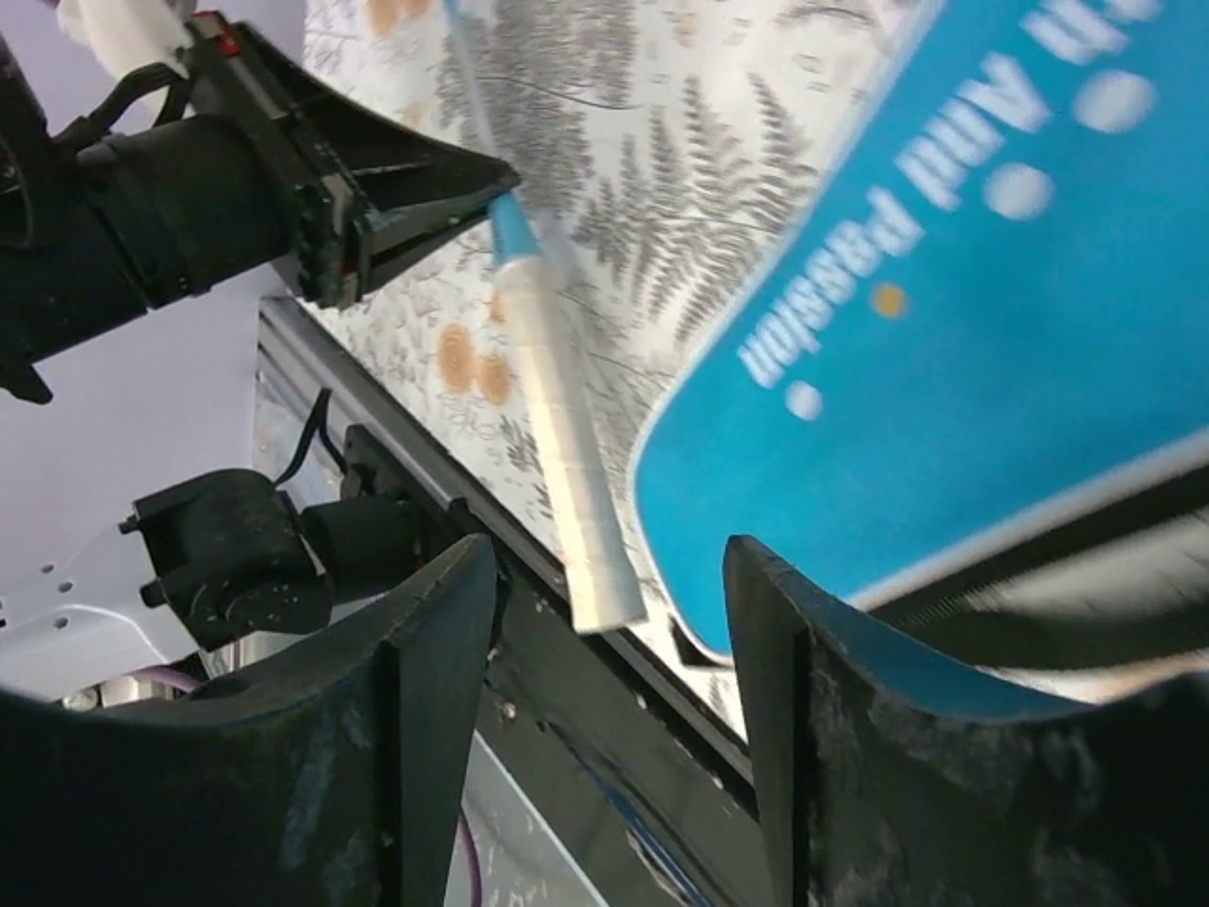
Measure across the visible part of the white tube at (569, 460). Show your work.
Real size ≈ 16.0 cm
Edges: (519, 260), (611, 628)
Size in pixels = √((611 - 519)² + (628 - 260)²) = 379 px
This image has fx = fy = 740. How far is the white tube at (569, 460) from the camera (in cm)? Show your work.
Distance from the camera = focal length · real size / size in pixels = 740 · 16.0 / 379 = 31.2 cm
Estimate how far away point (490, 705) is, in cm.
43.3
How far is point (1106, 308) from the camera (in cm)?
16.0
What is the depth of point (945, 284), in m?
0.19
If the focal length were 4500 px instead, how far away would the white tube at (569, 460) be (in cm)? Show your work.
Distance from the camera = focal length · real size / size in pixels = 4500 · 16.0 / 379 = 190.0 cm
